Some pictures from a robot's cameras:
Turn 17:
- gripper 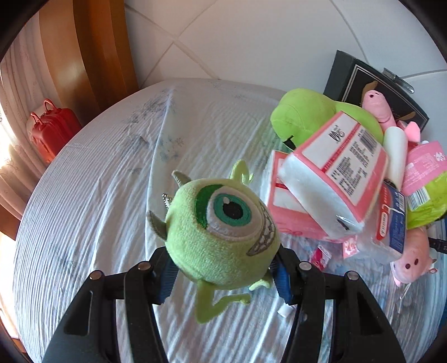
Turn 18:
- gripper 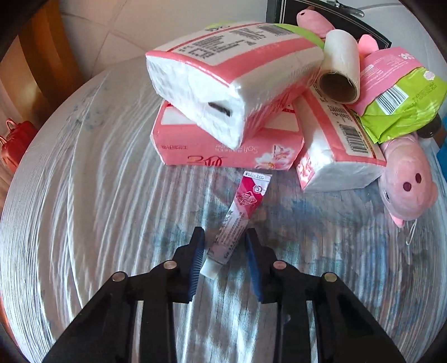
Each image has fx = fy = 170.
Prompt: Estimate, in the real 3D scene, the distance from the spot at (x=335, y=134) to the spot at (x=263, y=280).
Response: 11.6 centimetres

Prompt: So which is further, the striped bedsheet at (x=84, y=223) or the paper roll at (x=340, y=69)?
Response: the striped bedsheet

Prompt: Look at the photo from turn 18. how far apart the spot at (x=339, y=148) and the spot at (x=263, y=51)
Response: 8.4 centimetres

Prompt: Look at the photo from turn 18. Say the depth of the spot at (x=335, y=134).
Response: 10.8 centimetres

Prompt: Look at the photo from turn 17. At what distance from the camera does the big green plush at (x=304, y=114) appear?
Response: 19.0 centimetres

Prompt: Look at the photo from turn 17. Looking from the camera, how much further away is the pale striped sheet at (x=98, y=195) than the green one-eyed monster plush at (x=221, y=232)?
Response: 13.6 centimetres

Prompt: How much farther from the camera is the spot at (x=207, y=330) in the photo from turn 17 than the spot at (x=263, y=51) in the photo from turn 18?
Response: 6.3 centimetres

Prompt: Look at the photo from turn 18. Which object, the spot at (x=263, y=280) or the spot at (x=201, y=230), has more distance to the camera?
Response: the spot at (x=201, y=230)

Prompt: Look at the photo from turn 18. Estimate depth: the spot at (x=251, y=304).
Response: 10.1 centimetres

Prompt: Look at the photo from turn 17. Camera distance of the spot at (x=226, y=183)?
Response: 9.0 centimetres

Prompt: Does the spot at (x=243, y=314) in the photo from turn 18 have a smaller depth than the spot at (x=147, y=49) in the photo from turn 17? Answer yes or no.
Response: yes

